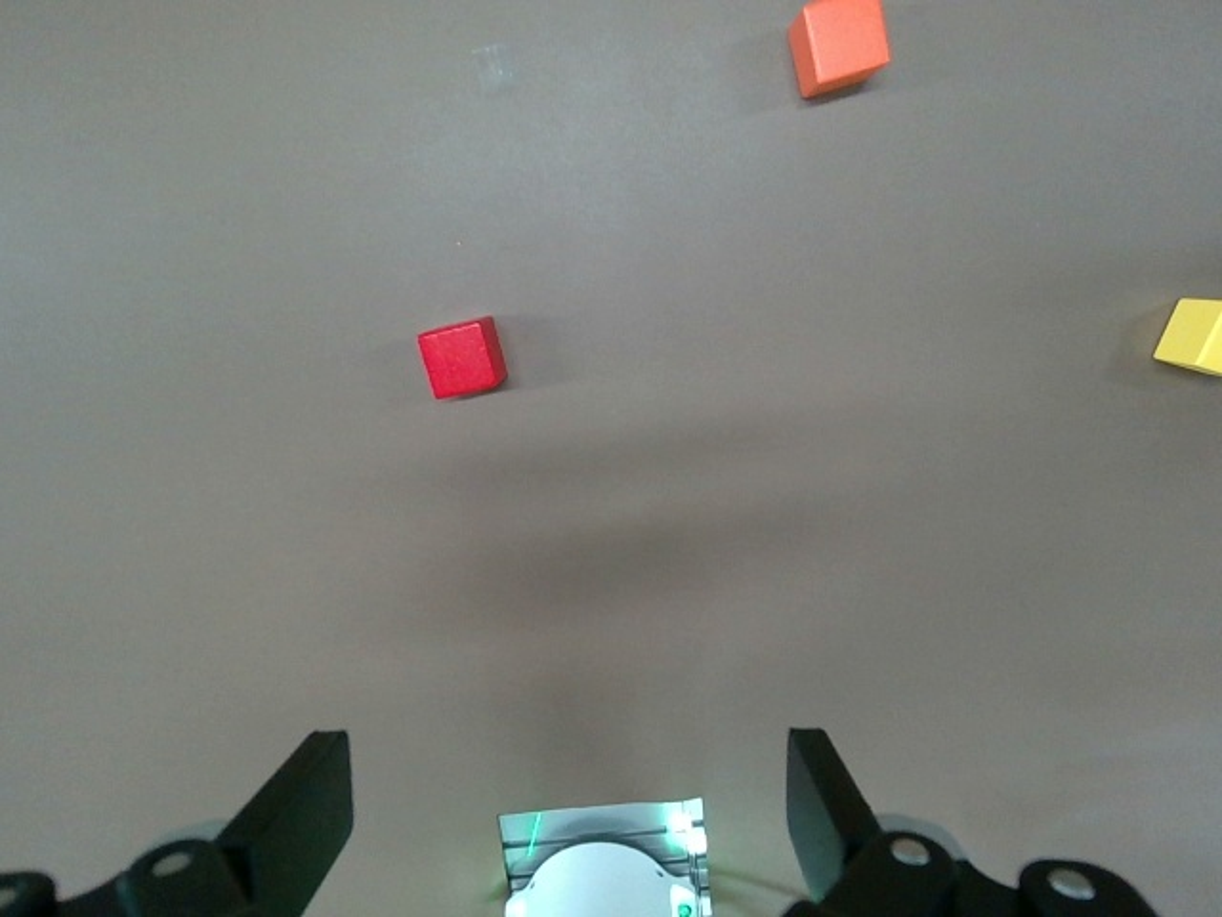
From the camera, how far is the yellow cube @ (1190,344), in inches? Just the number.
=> 22.0
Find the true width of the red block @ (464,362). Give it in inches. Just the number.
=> 2.2
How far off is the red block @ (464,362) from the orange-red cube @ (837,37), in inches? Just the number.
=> 13.2
